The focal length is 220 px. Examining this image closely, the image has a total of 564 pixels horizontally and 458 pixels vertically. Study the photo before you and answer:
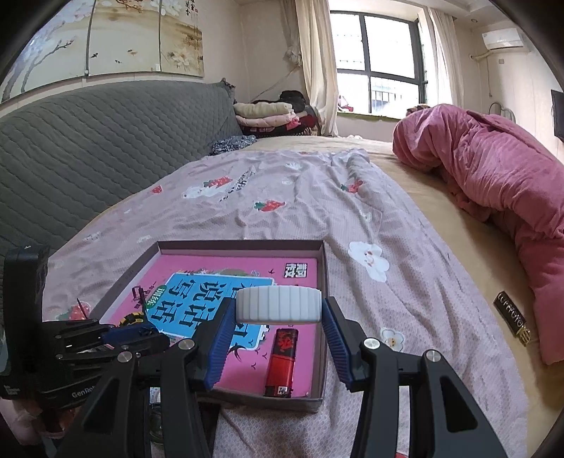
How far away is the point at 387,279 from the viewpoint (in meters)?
0.28

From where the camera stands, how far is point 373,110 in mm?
2666

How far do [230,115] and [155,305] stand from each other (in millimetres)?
1734

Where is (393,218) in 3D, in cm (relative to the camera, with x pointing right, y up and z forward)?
(22.0, 5.4, 37.6)

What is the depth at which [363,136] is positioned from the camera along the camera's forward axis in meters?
2.42

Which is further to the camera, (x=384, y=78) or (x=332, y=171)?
(x=384, y=78)

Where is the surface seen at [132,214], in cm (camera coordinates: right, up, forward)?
(-44.2, 9.6, 53.5)

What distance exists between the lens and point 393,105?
8.288ft

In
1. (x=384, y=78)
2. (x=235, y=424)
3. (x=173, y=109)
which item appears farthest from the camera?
(x=384, y=78)

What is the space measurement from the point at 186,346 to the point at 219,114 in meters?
1.71

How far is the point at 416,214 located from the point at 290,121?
1601 millimetres

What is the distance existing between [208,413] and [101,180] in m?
0.86

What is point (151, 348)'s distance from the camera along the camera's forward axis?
15.0 centimetres

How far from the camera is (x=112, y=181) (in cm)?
64.4

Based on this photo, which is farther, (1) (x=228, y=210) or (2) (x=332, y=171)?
(2) (x=332, y=171)

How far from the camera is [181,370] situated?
58 mm

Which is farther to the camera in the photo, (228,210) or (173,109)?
(173,109)

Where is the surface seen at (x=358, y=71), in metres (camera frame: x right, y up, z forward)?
(1.193, 2.672, 2.333)

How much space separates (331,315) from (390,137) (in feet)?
9.93

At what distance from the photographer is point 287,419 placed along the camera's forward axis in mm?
142

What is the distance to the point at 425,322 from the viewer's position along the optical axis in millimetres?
204

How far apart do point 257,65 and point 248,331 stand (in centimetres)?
308.1

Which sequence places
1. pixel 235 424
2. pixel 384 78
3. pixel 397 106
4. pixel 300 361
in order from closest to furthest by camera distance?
pixel 235 424, pixel 300 361, pixel 384 78, pixel 397 106
